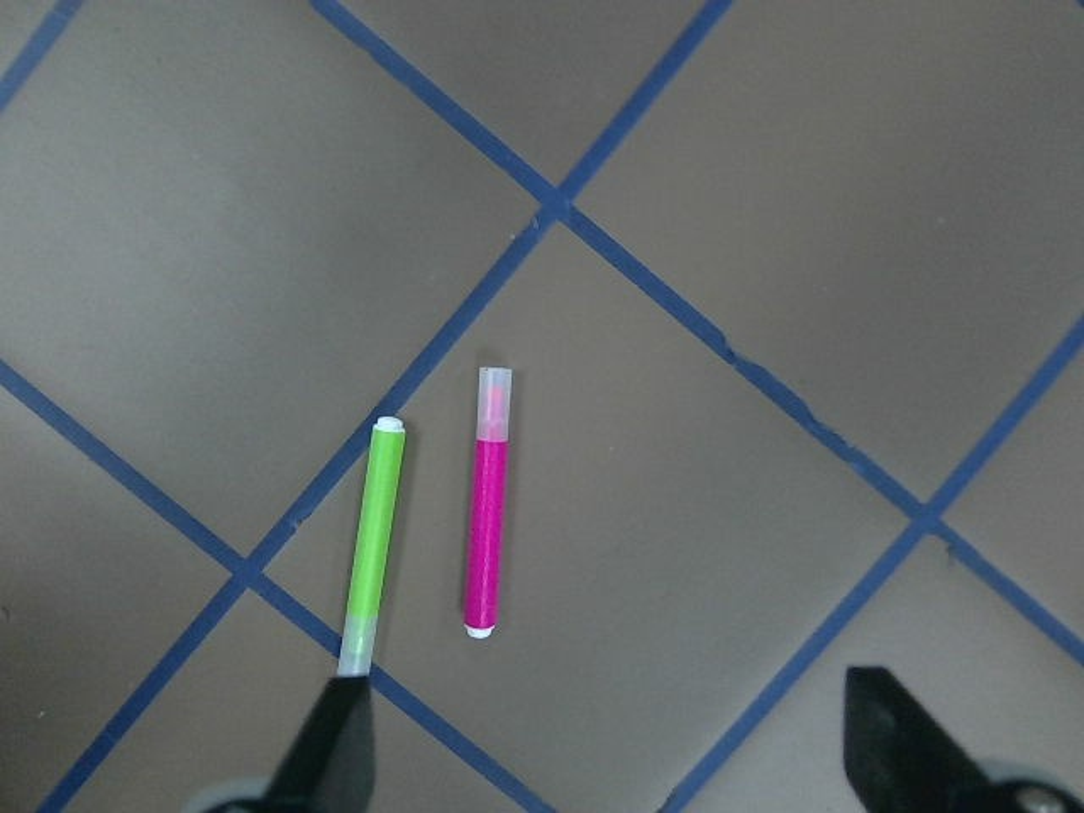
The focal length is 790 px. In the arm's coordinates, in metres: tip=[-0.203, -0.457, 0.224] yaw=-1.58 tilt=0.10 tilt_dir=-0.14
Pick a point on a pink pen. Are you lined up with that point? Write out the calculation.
Pink pen: at (495, 380)
Going straight down, the gripper lands at: (565, 516)
Error right in the image ≈ -0.033 m
Error up in the image ≈ 0.069 m
Image right, in the arm's axes = (cos(yaw), sin(yaw)) = (cos(-1.58), sin(-1.58)) = (-0.009, -1.000)
Image up, in the arm's axes = (-sin(yaw), cos(yaw)) = (1.000, -0.009)
Move = error right × image right + error up × image up = -0.033 × (-0.009, -1.000) + 0.069 × (1.000, -0.009) = (0.069, 0.032) m
Target = tip + move = (-0.203, -0.457) + (0.069, 0.032) = (-0.134, -0.425) m
Distance to move = √(0.069² + 0.032²) = 0.076 m
Lined up (within 0.02 m)? 0.076 ≥ 0.02, so no
